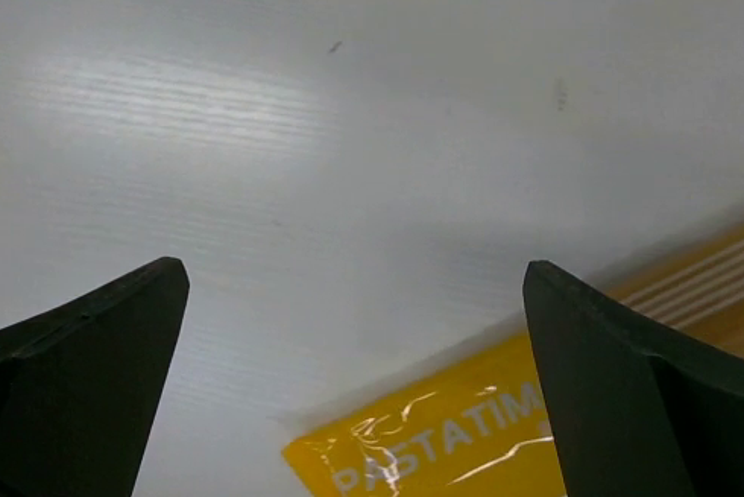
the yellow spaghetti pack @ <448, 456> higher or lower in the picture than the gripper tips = lower
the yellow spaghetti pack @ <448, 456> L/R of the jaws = right
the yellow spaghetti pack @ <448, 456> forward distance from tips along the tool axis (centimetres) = 1
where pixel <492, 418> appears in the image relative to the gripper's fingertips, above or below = below
